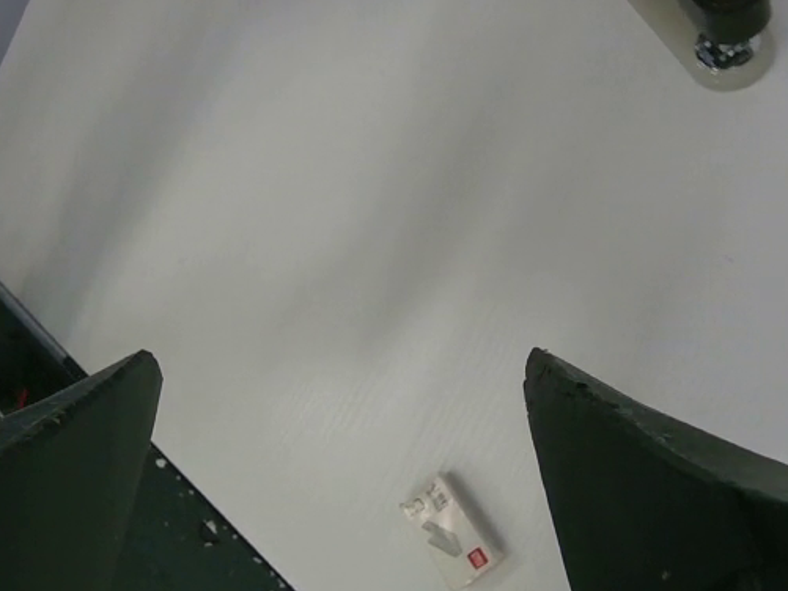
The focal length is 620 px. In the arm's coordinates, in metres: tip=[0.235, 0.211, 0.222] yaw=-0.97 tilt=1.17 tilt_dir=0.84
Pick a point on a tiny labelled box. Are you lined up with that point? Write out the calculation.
Tiny labelled box: at (463, 555)
Spot straight below the gripper: (537, 399)
Offset right in the picture ~ -0.040 m
Offset up in the picture ~ -0.079 m
Picture right, in the arm's axes = (cos(yaw), sin(yaw)) = (cos(-0.97), sin(-0.97)) = (0.565, -0.825)
Picture up, in the arm's axes = (-sin(yaw), cos(yaw)) = (0.825, 0.565)
Move = offset right * picture right + offset up * picture up = -0.040 * (0.565, -0.825) + (-0.079) * (0.825, 0.565) = (-0.088, -0.012) m
Goal = tip + move = (0.235, 0.211) + (-0.088, -0.012) = (0.147, 0.199) m
Length of the move = sqrt((-0.088)**2 + (-0.012)**2) = 0.089 m
Lined up (within 0.02 m)? 0.089 >= 0.02, so no
